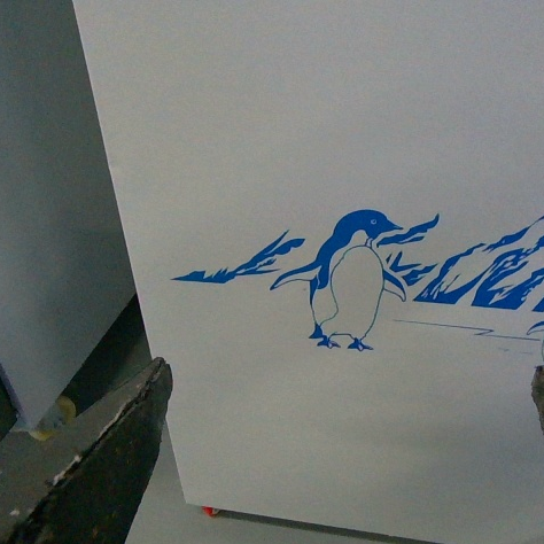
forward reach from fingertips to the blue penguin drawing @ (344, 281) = 23.2 centimeters.
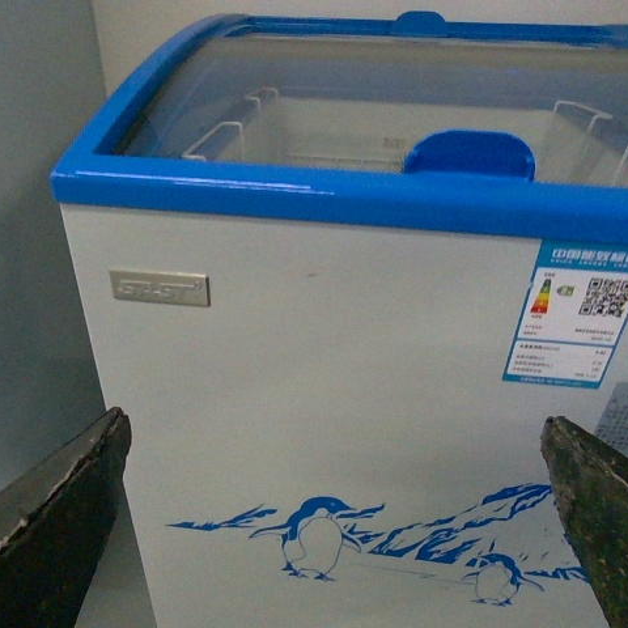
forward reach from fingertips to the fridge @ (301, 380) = 23.4 centimeters.
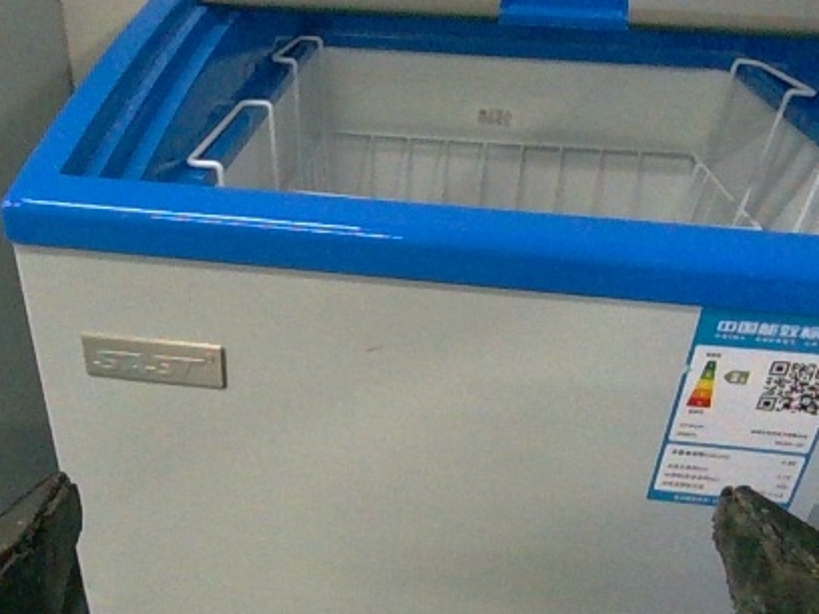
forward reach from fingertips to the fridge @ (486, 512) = 22.6 centimeters.
